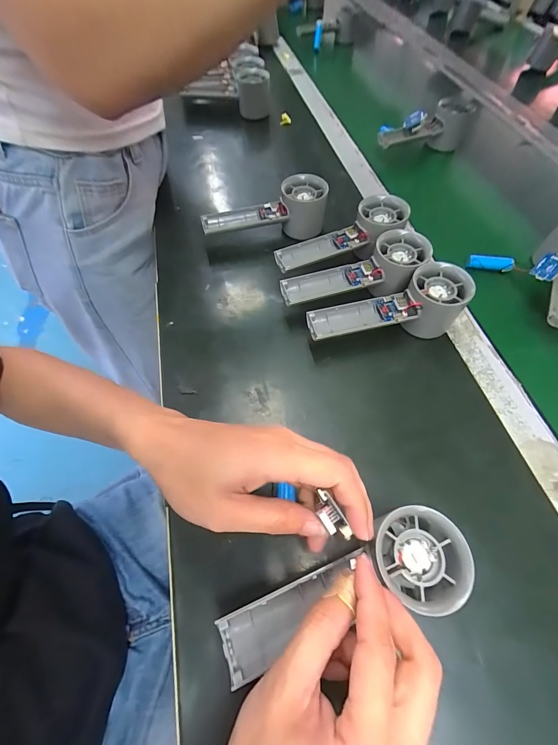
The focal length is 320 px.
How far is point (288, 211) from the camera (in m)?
0.377
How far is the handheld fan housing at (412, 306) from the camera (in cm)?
32.2
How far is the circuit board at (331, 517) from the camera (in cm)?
19.0
